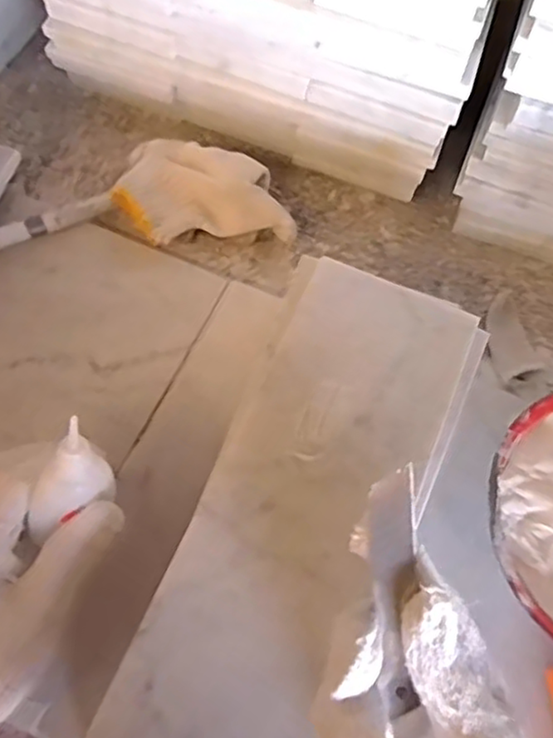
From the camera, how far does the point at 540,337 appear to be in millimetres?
497

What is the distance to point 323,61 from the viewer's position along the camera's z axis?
1.440 ft

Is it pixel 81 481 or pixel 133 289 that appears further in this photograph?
pixel 133 289

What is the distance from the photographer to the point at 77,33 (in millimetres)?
502

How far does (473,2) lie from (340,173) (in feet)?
0.584

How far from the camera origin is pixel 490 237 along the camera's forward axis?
1.710 feet

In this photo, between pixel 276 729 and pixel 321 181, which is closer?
pixel 276 729

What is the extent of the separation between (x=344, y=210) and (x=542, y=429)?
0.240m

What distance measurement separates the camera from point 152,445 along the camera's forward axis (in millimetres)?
450

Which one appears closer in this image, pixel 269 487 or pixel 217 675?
pixel 217 675

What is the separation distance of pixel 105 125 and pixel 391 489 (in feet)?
1.461

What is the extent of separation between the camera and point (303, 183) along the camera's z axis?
1.796 feet

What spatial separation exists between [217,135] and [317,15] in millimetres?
176

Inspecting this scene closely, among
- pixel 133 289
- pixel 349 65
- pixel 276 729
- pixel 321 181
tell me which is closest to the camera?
pixel 276 729

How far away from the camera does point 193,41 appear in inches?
18.58

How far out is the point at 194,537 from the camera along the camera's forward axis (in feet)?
1.110

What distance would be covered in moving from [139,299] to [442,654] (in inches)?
13.08

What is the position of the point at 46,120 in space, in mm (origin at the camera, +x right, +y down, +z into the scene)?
(-192, -210, 570)

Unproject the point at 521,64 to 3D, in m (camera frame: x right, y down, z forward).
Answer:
(0.149, -0.184, 0.383)

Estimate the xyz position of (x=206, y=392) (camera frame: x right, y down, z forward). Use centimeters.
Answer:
(-4.7, 1.6, 46.2)

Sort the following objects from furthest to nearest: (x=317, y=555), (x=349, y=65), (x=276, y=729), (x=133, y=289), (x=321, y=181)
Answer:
(x=321, y=181) → (x=133, y=289) → (x=349, y=65) → (x=317, y=555) → (x=276, y=729)

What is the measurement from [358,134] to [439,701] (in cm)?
38.6

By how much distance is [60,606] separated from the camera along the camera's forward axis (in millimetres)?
353
